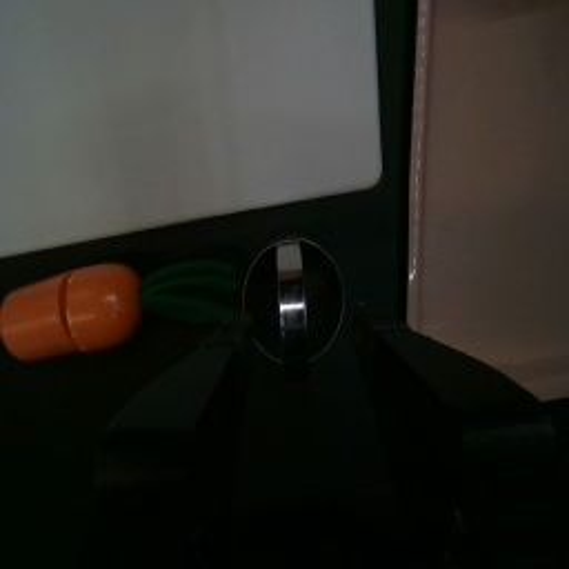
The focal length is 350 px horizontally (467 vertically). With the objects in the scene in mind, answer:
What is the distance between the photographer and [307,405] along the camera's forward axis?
0.22 m

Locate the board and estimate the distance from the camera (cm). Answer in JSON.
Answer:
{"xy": [192, 101], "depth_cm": 18.7}

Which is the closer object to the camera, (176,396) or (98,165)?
(176,396)

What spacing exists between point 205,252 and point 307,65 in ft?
0.31

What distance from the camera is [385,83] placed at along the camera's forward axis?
0.19 m

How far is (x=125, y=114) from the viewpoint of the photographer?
0.19 m

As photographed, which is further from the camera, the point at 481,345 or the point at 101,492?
the point at 481,345

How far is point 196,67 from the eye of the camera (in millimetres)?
184

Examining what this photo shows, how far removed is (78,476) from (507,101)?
1.017ft

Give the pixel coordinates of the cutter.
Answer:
(292, 301)

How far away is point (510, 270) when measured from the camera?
0.655ft

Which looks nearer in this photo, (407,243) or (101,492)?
(101,492)

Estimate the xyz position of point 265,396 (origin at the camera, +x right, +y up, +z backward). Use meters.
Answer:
(-0.012, -0.053, -0.221)

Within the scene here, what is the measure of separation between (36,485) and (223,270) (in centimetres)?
17.1

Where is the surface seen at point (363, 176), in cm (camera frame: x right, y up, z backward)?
(4.4, 4.5, -19.2)

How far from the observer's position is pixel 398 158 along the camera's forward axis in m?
0.19

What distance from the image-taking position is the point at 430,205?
194 millimetres

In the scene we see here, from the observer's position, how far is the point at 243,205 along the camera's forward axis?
0.644ft

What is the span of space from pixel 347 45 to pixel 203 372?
151 mm
